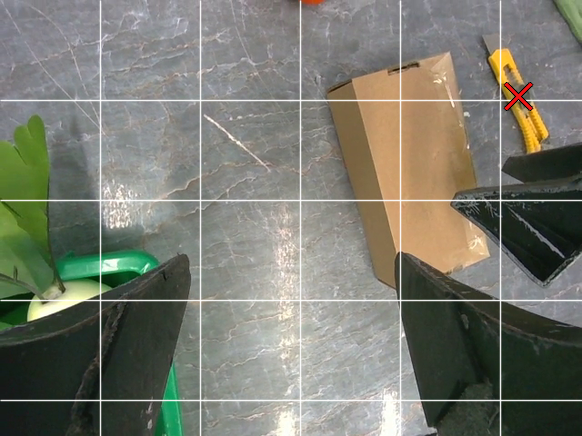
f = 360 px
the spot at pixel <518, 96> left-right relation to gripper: Right
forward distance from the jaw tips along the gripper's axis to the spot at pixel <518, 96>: 24.4 cm
